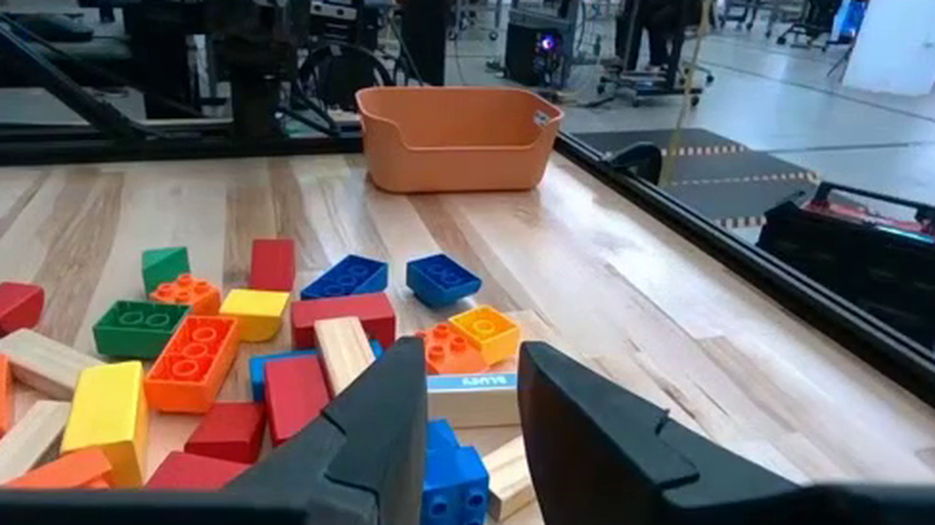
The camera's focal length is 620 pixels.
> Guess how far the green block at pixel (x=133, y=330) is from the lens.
35.6 centimetres.
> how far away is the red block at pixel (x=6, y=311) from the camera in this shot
It's 37.1 centimetres away.
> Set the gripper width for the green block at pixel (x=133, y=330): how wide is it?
Something like 4.4 centimetres.
